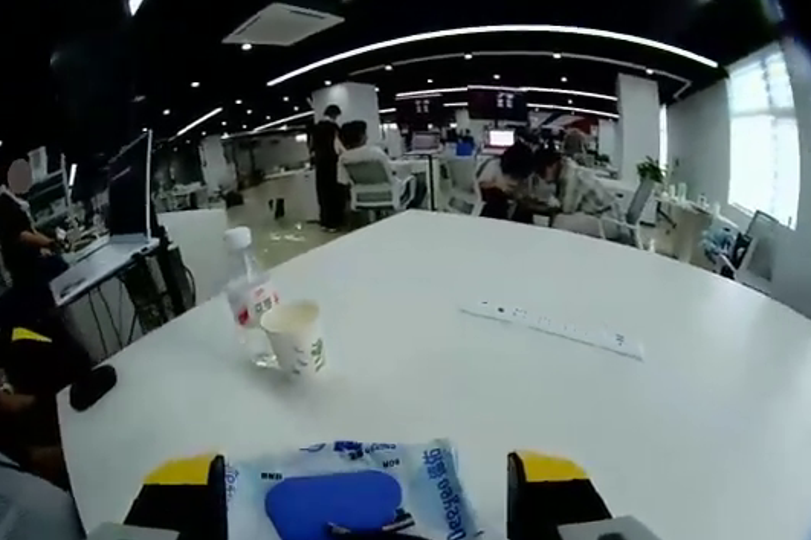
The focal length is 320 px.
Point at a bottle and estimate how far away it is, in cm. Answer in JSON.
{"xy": [245, 304], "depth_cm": 36.3}
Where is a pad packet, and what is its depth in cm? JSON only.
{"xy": [443, 488], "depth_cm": 22.6}
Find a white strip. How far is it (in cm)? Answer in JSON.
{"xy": [553, 330], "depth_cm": 41.1}
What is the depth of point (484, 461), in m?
0.254
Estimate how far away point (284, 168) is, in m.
5.090
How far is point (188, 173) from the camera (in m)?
4.706
